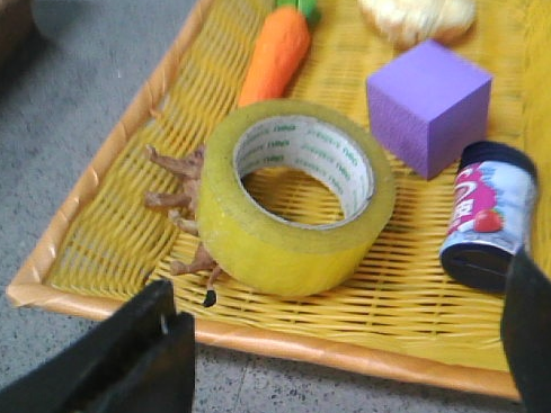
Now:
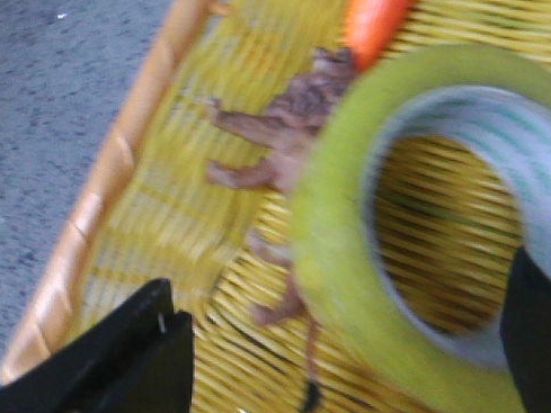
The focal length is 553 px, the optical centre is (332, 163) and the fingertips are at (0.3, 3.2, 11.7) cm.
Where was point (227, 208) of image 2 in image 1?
[156, 224]
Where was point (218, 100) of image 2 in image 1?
[153, 148]
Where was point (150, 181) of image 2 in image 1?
[108, 198]
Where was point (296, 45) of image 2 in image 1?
[202, 137]
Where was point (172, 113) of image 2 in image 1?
[124, 162]
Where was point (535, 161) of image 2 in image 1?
[338, 162]
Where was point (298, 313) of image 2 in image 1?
[204, 269]
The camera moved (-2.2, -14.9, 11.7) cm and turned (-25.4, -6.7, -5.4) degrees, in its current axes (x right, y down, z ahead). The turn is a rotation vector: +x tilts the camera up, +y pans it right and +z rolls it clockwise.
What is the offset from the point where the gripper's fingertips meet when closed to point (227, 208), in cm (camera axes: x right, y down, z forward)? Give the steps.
In image 1: (156, 224)
Lens distortion: small
Corrected for the turn = (156, 224) rotated by (25.4, 6.7, 5.4) degrees = (225, -41)
Parallax in y = -41 - 208 = -249 px
Pixels from centre = -41 - 163 = -204 px
Depth = (focal length * move down - pixels from centre * move ahead) / parallax = (553 * (-14.9) - (-204) * 11.7) / (-249) = (-8239.7 - (-2386.8)) / (-249) = -5852.9 / (-249) = 23.5 cm
Right of the camera = (x - centre x) * depth / focal length = (227 - 332) * 23.5 / 553 = -4.5 cm
Down from the camera = (y - centre y) * depth / focal length = (208 - 163) * 23.5 / 553 = 1.9 cm
Offset = (right, down, depth) - fingertips = (-4.5, 1.9, 23.5) - (0.3, 3.2, 11.7) = (-4.8, -1.3, 11.8) cm
Is that point where the fingertips would close? no
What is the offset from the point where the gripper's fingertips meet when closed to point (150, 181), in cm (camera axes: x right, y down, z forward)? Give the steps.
In image 1: (108, 198)
Lens distortion: small
Corrected for the turn = (108, 198) rotated by (25.4, 6.7, 5.4) degrees = (176, -74)
Parallax in y = -74 - 181 = -255 px
Pixels from centre = -74 - 163 = -237 px
Depth = (focal length * move down - pixels from centre * move ahead) / parallax = (553 * (-14.9) - (-237) * 11.7) / (-255) = (-8239.7 - (-2772.9)) / (-255) = -5466.8 / (-255) = 21.4 cm
Right of the camera = (x - centre x) * depth / focal length = (150 - 332) * 21.4 / 553 = -7.0 cm
Down from the camera = (y - centre y) * depth / focal length = (181 - 163) * 21.4 / 553 = 0.7 cm
Offset = (right, down, depth) - fingertips = (-7.0, 0.7, 21.4) - (0.3, 3.2, 11.7) = (-7.3, -2.5, 9.7) cm
Is that point where the fingertips would close? no
